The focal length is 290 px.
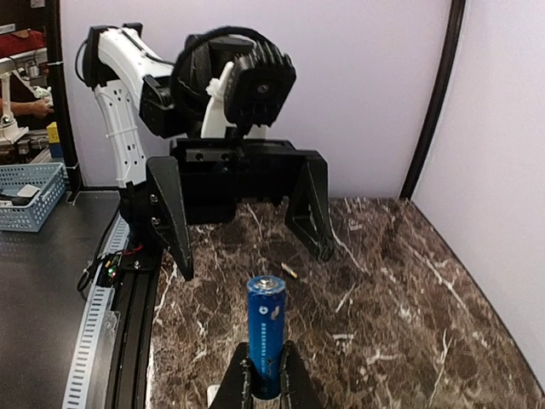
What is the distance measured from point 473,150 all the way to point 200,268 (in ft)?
2.349

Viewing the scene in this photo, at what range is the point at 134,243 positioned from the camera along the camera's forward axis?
564 mm

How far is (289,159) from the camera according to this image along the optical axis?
225 millimetres

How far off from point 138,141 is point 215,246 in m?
0.265

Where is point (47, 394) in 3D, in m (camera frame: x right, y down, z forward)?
(-0.318, 0.277, 0.281)

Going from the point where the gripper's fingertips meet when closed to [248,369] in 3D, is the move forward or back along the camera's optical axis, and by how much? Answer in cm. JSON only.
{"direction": "back", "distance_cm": 1.8}

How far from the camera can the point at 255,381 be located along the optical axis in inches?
3.28

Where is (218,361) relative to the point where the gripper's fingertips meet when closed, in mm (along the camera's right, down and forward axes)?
(-70, 184, 300)

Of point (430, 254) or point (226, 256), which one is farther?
point (430, 254)

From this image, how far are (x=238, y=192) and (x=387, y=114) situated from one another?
675mm

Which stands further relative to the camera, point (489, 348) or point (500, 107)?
point (500, 107)

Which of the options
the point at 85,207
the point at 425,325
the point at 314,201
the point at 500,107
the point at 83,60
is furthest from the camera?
the point at 85,207

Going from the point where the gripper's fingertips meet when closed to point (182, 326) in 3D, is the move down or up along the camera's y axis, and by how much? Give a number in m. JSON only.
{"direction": "down", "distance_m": 0.147}

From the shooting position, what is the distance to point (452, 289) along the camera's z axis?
0.546 metres

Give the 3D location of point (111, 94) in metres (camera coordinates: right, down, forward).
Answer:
(-0.264, -0.191, 0.431)

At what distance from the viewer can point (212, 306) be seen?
478mm

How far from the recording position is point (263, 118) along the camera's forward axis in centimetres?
18.6

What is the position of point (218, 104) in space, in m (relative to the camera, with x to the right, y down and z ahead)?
(-0.038, -0.083, 0.229)

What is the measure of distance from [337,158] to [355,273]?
13.97 inches

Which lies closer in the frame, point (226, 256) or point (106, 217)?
point (226, 256)

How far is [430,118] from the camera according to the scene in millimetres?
748

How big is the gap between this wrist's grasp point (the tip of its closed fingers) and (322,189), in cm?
14.3

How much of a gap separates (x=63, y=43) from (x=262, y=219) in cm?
66.1

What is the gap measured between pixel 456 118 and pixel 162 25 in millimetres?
785

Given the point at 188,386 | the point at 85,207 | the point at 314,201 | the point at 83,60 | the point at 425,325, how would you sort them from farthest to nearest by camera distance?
the point at 85,207
the point at 425,325
the point at 83,60
the point at 188,386
the point at 314,201

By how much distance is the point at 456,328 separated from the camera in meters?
0.458

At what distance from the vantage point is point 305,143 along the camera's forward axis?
75.9 centimetres
